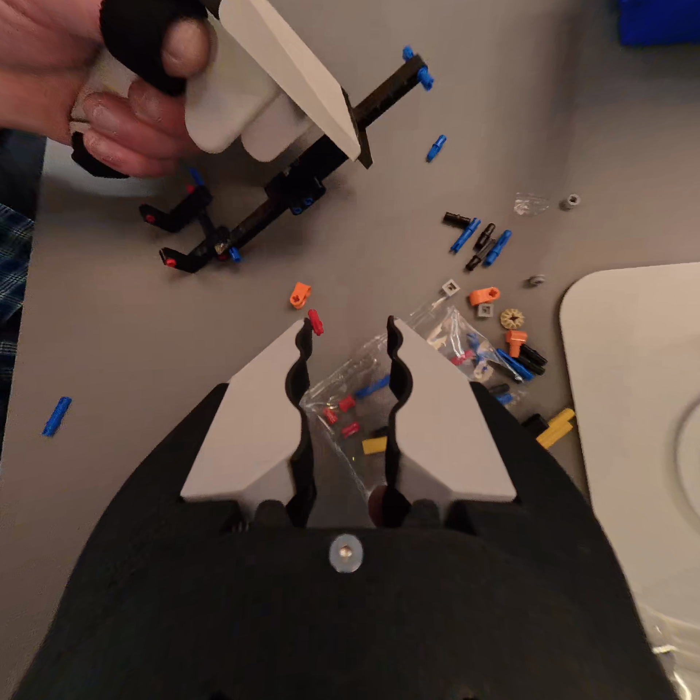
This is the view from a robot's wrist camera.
distance from the spot at pixel (229, 273) to the tan gear at (512, 318) is roughly 181 millimeters
The estimated depth of the tan gear at (512, 318) from the camera is 177 millimeters.
distance from the spot at pixel (314, 137) to the spot at pixel (504, 460) is roughly 229 millimeters
The photo places the spot at pixel (229, 273) at a depth of 195 millimeters.
The distance from the camera to the spot at pixel (30, 497) is 181 millimeters.
The camera's distance to the spot at pixel (314, 137) is greater than its distance to the spot at pixel (131, 34) by 91 millimeters.
The distance between the lens and the spot at pixel (655, 594) is 147 millimeters.
